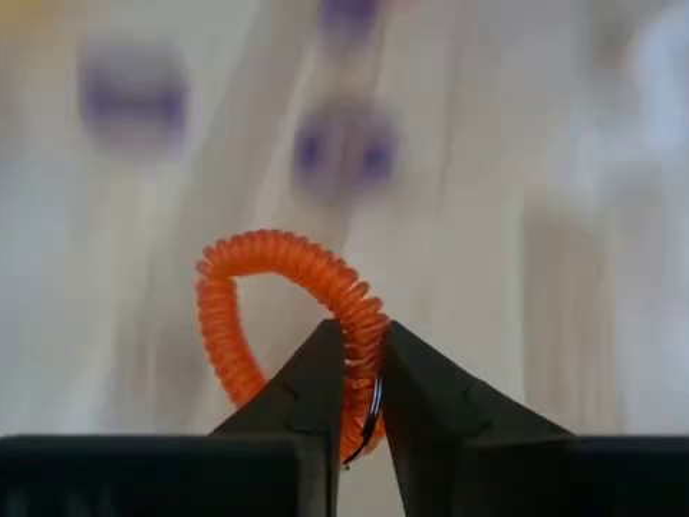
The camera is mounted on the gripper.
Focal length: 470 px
The red-orange spring keychain located at (287,310) to the surface at (91,135), how far, in m?
It comes to 0.136 meters.
The surface at (81,230) to the surface at (630,108), how far, in m?
It comes to 0.340 meters.
The surface at (88,259) to the surface at (596,216), how far, in m?
It comes to 0.263 meters.
The surface at (404,73) to the surface at (676,310), how far, in m?
It comes to 0.200 meters.
Which is the closer of the two, the red-orange spring keychain located at (287,310) or the surface at (596,216)?
The red-orange spring keychain located at (287,310), it seems.
How far off is the surface at (404,73) from whoever took this picture, in m?
0.293 meters from the camera.
